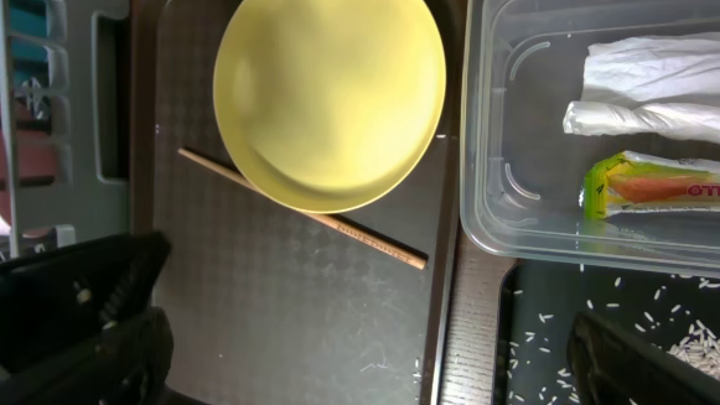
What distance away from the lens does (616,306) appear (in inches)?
10.08

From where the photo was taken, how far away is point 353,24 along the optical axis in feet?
0.963

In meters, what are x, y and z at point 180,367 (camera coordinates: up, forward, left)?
(-0.162, 0.397, 0.177)

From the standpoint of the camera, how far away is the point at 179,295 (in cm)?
38.8

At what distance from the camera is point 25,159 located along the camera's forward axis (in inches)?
12.32

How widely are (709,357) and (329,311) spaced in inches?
10.02

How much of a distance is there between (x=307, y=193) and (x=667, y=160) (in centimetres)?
23.3

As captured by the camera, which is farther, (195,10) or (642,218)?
(195,10)

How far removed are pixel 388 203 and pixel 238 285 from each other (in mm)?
160

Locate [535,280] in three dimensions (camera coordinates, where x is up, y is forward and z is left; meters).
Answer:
(-0.053, 0.272, -0.120)

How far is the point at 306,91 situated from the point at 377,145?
7.2cm

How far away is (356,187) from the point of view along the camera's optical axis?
1.005 feet

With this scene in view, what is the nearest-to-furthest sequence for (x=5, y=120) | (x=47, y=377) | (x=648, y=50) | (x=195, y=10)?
1. (x=47, y=377)
2. (x=648, y=50)
3. (x=5, y=120)
4. (x=195, y=10)

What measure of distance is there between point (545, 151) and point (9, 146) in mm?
384

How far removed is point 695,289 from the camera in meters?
0.240

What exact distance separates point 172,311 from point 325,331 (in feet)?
0.537

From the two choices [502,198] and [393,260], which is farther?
[393,260]

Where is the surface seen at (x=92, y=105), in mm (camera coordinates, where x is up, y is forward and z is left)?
(86, 354, 236)

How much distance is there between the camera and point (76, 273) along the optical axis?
0.191m

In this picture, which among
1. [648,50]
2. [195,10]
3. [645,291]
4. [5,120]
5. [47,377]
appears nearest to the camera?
[47,377]

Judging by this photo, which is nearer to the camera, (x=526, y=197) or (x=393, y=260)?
(x=526, y=197)

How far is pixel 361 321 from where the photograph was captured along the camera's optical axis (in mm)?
322

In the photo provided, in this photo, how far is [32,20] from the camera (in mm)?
309
